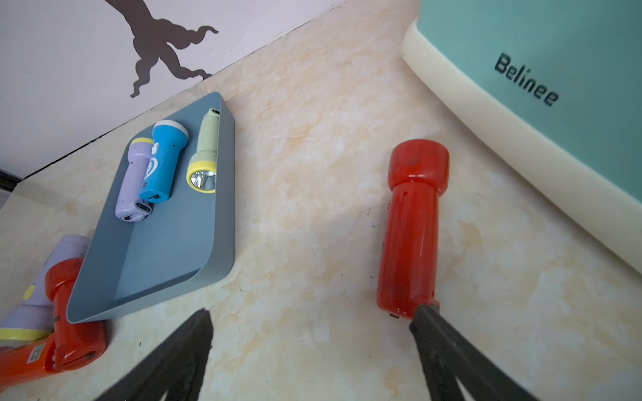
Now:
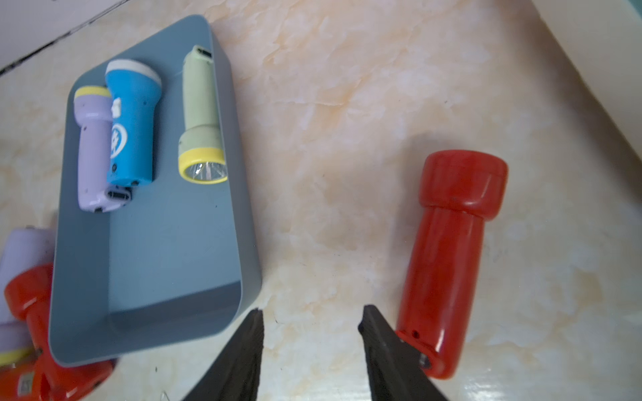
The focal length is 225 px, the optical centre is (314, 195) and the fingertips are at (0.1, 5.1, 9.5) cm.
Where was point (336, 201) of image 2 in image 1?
[294, 196]
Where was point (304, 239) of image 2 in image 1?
[269, 225]
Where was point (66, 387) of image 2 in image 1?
[68, 347]
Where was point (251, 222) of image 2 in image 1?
[232, 216]
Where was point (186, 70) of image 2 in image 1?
[203, 122]
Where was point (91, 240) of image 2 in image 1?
[116, 240]
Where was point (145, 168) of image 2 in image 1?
[165, 187]
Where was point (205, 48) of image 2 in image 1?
[216, 109]
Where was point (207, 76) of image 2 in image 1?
[214, 124]
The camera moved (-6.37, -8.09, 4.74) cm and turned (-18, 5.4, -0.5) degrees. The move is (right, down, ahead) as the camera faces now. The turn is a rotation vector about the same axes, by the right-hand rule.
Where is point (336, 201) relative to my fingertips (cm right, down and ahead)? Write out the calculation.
Same point in image 1: (294, 196)
Lens distortion: small
Corrected for the turn = (294, 196) rotated by (18, -5.4, 0.5) degrees = (271, 122)
Shift in y = 122 − 201 = -79 px
Pixels from centre = 122 − 195 = -73 px
Depth = (focal length × move down − pixels from centre × move ahead) / shift = (225 × (-8.09) − (-73) × 4.74) / (-79) = (-1820.25 − (-346.02)) / (-79) = -1474.23 / (-79) = 18.7 cm
Right of the camera = (x − centre x) × depth / focal length = (336 − 314) × 18.7 / 225 = 1.8 cm
Down from the camera = (y − centre y) × depth / focal length = (201 − 195) × 18.7 / 225 = 0.5 cm
From the fingertips = (right, down, depth) − fingertips = (1.8, 0.5, 18.7) − (0.1, 5.1, 9.5) = (1.7, -4.6, 9.2) cm
Would the fingertips close on that exact spot? no
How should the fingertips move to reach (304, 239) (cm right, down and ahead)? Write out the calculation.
Same point in image 1: (269, 225)
Lens distortion: small
Corrected for the turn = (269, 225) rotated by (18, -5.4, 0.5) degrees = (246, 153)
Shift in y = 153 − 239 = -86 px
Pixels from centre = 153 − 195 = -42 px
Depth = (focal length × move down − pixels from centre × move ahead) / shift = (225 × (-8.09) − (-42) × 4.74) / (-86) = (-1820.25 − (-199.08)) / (-86) = -1621.17 / (-86) = 18.9 cm
Right of the camera ≈ -0.8 cm
Down from the camera ≈ 3.4 cm
From the fingertips = (right, down, depth) − fingertips = (-0.8, 3.4, 18.9) − (0.1, 5.1, 9.5) = (-0.9, -1.7, 9.4) cm
Would the fingertips close on that exact spot? no
